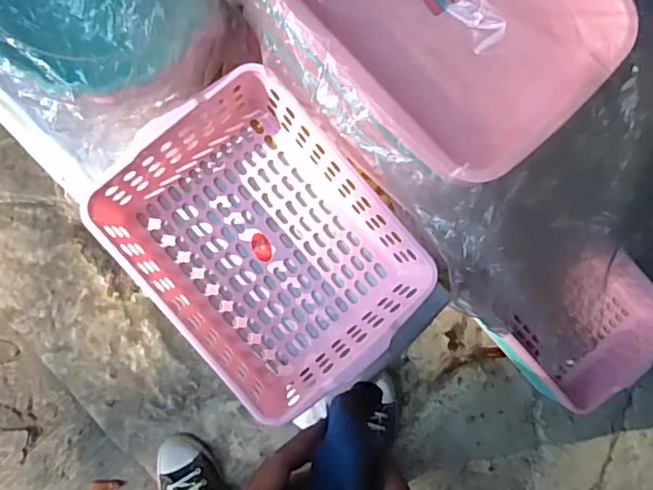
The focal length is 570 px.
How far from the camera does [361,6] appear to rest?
19.30 inches

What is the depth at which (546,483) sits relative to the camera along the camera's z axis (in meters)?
1.11

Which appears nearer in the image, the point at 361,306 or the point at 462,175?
the point at 462,175

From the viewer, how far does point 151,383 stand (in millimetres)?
1066

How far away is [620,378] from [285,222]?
2.110 feet

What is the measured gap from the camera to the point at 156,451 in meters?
1.05

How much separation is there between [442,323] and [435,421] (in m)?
0.19

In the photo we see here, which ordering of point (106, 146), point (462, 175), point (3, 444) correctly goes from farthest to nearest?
1. point (3, 444)
2. point (106, 146)
3. point (462, 175)

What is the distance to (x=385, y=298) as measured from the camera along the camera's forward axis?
0.65 meters

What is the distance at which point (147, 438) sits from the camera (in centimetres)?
105.2

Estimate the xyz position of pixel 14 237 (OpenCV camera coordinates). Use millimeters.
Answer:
(-569, -14, 1049)

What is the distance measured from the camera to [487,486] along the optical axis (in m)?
1.11

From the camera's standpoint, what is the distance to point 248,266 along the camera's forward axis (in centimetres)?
64.7

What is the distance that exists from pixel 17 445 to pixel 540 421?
38.57 inches

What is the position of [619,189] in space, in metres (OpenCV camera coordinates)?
(0.282, -0.053, 0.553)

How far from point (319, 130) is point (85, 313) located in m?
0.69

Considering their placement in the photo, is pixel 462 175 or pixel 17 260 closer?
pixel 462 175

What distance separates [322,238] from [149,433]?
24.37 inches

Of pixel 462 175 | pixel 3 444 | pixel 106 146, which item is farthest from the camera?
pixel 3 444

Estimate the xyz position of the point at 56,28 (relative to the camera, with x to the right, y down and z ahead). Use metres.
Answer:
(-0.233, -0.187, 0.497)

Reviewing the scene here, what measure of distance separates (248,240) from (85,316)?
562mm

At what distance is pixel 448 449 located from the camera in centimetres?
110.2

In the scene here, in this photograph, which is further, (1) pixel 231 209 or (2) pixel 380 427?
(2) pixel 380 427
